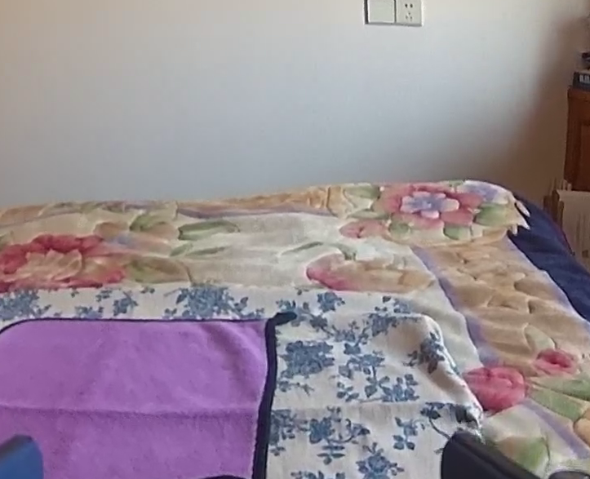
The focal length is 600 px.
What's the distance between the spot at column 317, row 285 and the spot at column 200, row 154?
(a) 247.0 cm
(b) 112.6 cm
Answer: (b)
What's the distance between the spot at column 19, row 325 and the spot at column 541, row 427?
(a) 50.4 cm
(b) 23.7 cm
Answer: (a)
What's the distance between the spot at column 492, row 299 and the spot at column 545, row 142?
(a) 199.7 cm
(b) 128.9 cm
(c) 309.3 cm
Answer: (b)
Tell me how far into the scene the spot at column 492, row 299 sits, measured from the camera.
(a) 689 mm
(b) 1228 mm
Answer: (a)
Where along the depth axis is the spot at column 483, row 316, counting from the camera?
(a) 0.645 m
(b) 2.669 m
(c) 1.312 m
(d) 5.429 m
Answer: (a)
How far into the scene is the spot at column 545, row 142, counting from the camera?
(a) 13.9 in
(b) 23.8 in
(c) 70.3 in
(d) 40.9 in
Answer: (c)
